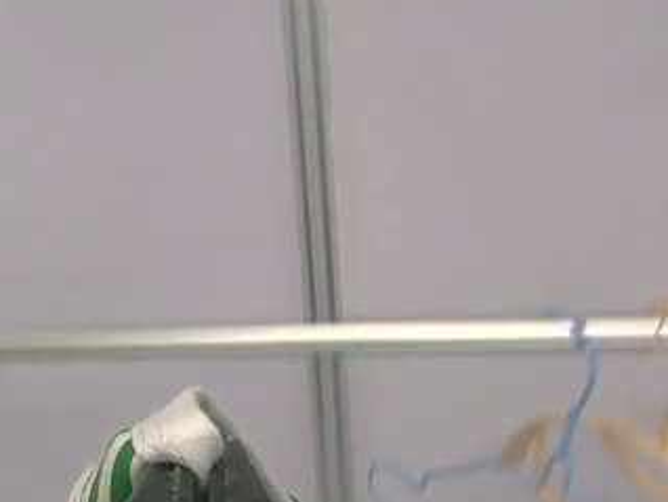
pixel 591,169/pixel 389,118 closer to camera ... Pixel 591,169
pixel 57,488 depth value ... 73.7 cm
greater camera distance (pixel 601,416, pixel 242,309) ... Pixel 242,309
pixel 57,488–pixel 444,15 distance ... 55.7 cm
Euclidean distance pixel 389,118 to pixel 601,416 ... 33.8 cm
